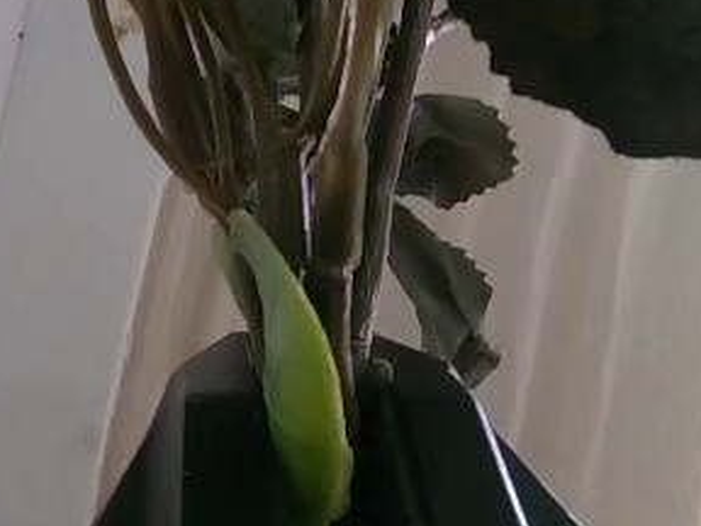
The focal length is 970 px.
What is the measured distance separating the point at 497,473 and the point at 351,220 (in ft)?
0.08

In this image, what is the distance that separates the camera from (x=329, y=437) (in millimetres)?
73

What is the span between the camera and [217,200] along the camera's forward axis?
0.310ft

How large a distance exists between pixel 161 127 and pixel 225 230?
20 millimetres

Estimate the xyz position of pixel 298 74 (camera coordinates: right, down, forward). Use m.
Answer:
(-0.005, -0.018, 0.093)

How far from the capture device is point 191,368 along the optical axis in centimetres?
8.3

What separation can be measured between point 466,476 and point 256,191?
0.03 metres

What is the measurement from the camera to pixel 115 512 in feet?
0.22

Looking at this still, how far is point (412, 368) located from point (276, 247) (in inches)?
0.61

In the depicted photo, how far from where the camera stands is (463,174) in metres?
0.11

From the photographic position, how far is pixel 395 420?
0.07 meters

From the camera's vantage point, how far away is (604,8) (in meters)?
0.09

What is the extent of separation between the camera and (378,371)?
8.1 cm

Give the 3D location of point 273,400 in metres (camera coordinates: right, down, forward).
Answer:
(-0.006, 0.011, 0.074)

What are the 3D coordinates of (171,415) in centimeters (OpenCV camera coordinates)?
(-1.5, 1.2, 7.7)

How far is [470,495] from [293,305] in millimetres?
20

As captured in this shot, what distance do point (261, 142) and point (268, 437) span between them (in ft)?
0.10

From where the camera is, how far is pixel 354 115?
0.08 m
